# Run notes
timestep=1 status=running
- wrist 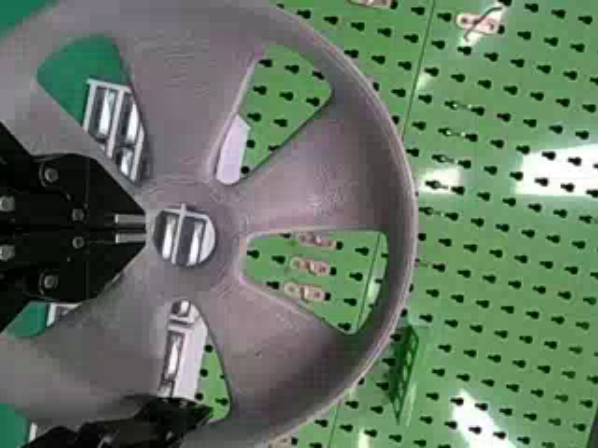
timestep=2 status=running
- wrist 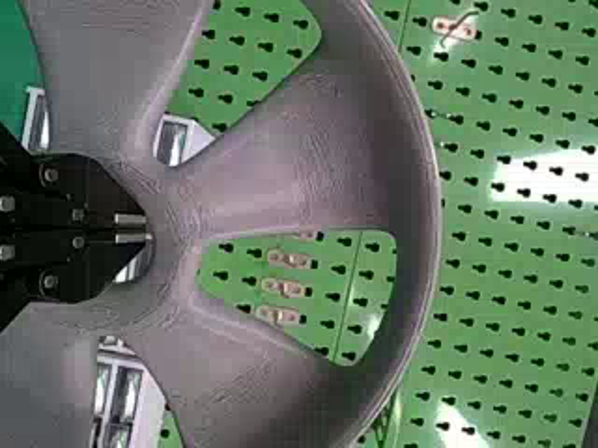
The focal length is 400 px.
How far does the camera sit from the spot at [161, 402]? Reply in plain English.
From the viewpoint of this photo, the spot at [161, 402] is 675 millimeters away.
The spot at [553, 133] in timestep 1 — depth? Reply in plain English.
From where the picture was taken, the spot at [553, 133] in timestep 1 is about 736 millimeters away.
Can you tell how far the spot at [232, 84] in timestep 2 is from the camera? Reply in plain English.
The camera is separated from the spot at [232, 84] in timestep 2 by 682 millimeters.
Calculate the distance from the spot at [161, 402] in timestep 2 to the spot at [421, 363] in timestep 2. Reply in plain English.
The Euclidean distance from the spot at [161, 402] in timestep 2 to the spot at [421, 363] in timestep 2 measures 455 millimeters.
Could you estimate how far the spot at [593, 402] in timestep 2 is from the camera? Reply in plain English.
The camera is separated from the spot at [593, 402] in timestep 2 by 799 millimeters.
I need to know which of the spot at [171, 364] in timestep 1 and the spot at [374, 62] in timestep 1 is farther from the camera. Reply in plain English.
Comparing the spot at [374, 62] in timestep 1 and the spot at [171, 364] in timestep 1, the more distant object is the spot at [374, 62] in timestep 1.
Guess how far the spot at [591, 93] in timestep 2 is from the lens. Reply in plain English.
Looking through the camera, the spot at [591, 93] in timestep 2 is about 699 millimeters away.
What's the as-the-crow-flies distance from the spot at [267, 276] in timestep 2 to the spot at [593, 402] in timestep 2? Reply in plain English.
Measured in 3D, the distance from the spot at [267, 276] in timestep 2 to the spot at [593, 402] in timestep 2 is 713 millimeters.
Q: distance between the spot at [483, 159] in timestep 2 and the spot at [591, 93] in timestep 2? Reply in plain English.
As the crow flies, the spot at [483, 159] in timestep 2 to the spot at [591, 93] in timestep 2 is 227 millimeters.
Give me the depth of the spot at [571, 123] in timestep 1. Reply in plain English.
The photo places the spot at [571, 123] in timestep 1 at a depth of 726 millimeters.
